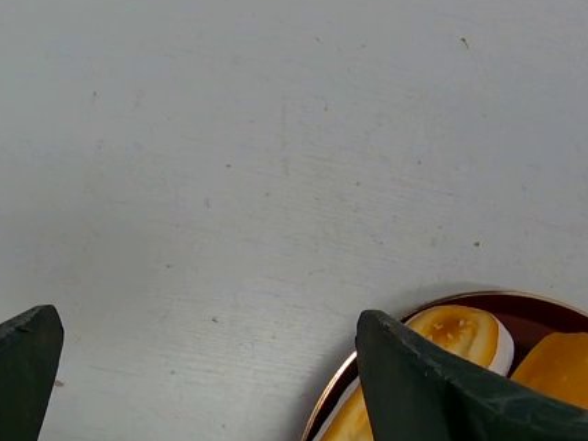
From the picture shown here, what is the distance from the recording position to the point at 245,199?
1.253 ft

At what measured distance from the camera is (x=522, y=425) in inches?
2.89

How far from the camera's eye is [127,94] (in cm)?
38.5

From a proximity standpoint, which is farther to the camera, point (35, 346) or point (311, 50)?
point (311, 50)

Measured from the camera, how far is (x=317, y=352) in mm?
360

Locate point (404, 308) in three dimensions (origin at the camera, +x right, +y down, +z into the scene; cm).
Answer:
(7.6, 6.1, 38.6)

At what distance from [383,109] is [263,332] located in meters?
0.198

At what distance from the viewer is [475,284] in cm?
40.6

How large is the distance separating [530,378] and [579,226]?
17.8 cm

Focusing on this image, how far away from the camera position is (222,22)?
0.424 metres

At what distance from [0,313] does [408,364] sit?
0.292m

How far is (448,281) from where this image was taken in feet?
1.316

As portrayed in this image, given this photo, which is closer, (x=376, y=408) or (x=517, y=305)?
(x=376, y=408)

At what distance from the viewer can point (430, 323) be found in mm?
338

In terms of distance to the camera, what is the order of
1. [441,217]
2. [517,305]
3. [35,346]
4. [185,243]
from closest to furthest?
[35,346] → [185,243] → [517,305] → [441,217]

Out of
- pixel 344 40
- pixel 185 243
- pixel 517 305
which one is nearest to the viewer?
pixel 185 243

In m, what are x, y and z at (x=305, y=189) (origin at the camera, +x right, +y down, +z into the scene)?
(0.007, -0.022, 0.396)

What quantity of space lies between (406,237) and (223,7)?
22.5cm

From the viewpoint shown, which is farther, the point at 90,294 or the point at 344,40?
the point at 344,40

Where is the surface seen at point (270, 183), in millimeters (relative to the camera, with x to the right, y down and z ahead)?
(-17, -26, 390)

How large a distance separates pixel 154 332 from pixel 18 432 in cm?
23.1

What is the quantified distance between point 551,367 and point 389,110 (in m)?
0.216

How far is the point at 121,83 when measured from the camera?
38.6cm
